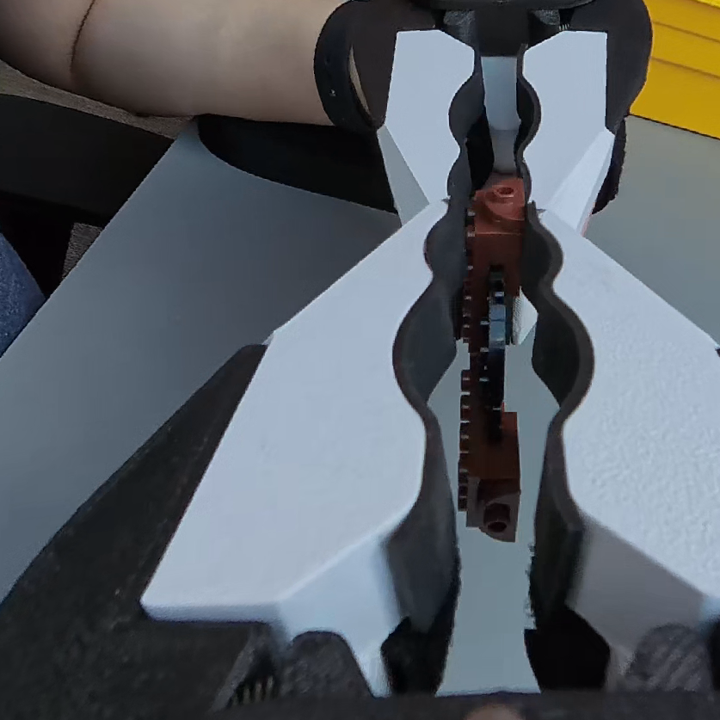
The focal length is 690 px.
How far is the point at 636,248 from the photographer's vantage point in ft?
1.25

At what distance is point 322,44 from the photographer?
0.32 m

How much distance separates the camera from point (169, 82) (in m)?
0.37

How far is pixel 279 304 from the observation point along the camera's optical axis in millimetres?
319

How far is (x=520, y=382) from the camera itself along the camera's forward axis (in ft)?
1.00

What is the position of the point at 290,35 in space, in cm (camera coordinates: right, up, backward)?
(-3.0, 16.2, -33.6)

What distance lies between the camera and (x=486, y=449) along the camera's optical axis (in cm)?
13.6

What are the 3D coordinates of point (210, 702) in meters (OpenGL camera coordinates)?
(-0.010, -0.027, -0.065)

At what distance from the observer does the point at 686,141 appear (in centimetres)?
48.1

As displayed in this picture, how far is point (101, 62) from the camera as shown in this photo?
0.37 meters

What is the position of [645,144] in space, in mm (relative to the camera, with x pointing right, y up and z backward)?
(216, 163, -467)

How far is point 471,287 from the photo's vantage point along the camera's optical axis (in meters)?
0.14
